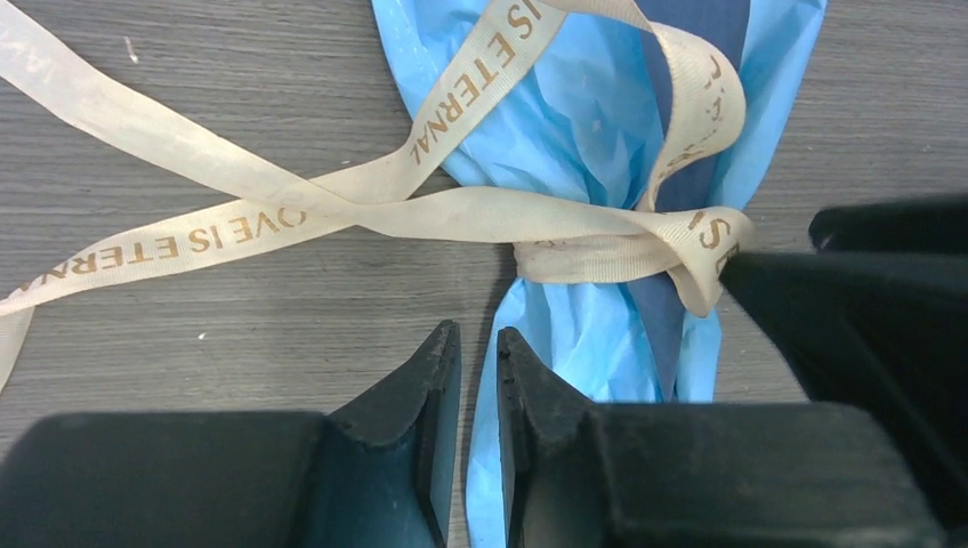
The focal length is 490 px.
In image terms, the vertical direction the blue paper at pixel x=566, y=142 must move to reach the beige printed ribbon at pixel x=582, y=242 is down.
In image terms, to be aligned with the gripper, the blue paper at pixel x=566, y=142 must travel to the left.
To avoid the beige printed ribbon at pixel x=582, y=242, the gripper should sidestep left.
